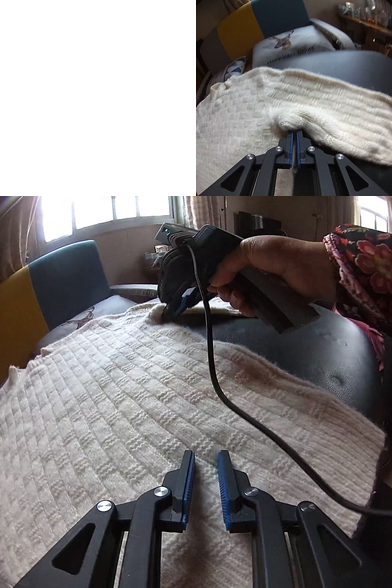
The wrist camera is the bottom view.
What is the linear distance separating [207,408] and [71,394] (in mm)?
160

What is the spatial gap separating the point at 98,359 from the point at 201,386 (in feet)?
0.513

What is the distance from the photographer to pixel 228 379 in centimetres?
18.3

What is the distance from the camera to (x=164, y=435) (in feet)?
0.452

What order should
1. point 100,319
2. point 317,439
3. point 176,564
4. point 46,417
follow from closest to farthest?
point 176,564 → point 317,439 → point 46,417 → point 100,319

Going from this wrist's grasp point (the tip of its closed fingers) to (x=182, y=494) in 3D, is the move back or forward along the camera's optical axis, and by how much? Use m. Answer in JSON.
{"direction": "back", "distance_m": 0.052}

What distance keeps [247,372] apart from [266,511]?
147 mm

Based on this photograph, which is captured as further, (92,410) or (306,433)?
(92,410)

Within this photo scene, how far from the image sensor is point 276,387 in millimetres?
170

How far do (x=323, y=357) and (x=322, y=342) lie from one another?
0.055 metres

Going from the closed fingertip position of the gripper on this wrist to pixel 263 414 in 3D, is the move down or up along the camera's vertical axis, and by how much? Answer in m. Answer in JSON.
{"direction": "up", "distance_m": 0.026}

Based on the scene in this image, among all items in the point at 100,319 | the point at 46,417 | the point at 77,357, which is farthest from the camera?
the point at 100,319

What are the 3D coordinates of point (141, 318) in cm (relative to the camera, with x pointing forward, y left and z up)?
(32.3, 10.4, 13.9)

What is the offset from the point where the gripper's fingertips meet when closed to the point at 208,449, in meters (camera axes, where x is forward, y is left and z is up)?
(0.001, -0.001, 0.004)

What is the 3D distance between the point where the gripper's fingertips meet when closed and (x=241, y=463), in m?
0.025

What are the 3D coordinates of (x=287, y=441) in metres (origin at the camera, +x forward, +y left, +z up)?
(0.126, -0.069, -0.037)

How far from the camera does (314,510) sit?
55 mm

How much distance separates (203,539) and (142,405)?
0.119m

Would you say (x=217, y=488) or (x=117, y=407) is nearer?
(x=217, y=488)

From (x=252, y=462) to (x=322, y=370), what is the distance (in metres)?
0.176

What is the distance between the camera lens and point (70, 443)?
0.454ft

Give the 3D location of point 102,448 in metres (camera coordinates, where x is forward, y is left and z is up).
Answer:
(0.134, 0.076, -0.044)

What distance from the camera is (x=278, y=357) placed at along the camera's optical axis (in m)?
0.229

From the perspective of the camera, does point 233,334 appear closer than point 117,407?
No

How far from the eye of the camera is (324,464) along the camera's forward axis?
108 millimetres

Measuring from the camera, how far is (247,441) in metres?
0.130

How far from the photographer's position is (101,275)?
74.7cm
